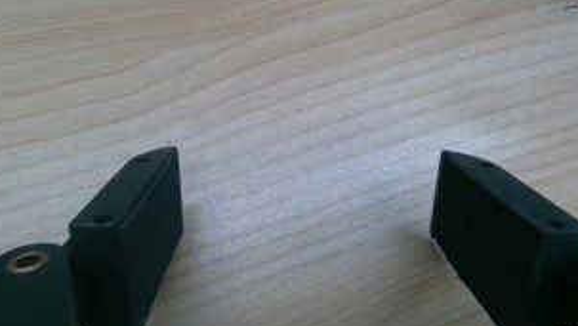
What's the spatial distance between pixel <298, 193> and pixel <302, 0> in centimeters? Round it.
8

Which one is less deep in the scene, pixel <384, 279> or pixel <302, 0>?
pixel <384, 279>

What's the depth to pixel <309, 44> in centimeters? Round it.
14

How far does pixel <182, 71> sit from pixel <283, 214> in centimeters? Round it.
6

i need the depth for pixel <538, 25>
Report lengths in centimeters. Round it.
15

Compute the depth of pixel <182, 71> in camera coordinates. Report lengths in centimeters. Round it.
13

